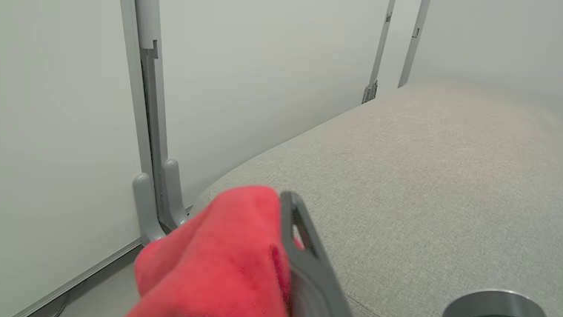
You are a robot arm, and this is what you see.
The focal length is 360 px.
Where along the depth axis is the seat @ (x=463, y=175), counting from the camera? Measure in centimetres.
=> 59.4
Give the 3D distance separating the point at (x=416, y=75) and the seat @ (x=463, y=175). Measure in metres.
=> 0.962
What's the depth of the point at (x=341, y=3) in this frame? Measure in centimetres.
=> 114.9
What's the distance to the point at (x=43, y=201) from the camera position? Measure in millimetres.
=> 594
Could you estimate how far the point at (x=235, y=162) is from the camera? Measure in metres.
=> 1.010
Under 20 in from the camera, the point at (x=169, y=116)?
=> no
